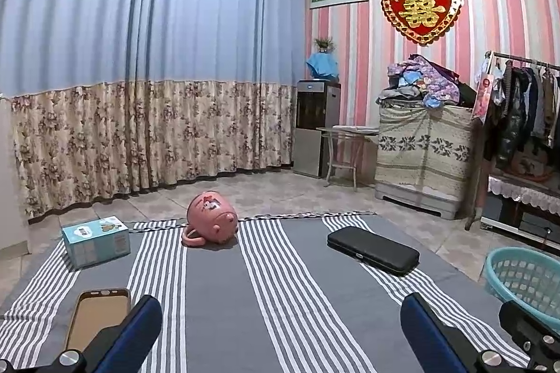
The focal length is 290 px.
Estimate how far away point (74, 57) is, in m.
1.543
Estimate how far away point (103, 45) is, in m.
1.670
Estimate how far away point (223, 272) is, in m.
0.415
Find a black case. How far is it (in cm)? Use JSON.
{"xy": [378, 250], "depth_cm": 45.8}
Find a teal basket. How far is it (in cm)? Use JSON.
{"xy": [525, 276], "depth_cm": 43.6}
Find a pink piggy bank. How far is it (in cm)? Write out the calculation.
Pixel: (212, 219)
Edge pixels: (210, 191), (210, 241)
Apparent size = 241 − 191 = 50 px
Physical size ≈ 8.9 cm
Depth = focal length × physical size ÷ apparent size = 290 × 8.9 ÷ 50 = 51.6 cm
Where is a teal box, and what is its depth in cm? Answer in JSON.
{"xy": [91, 242], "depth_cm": 38.9}
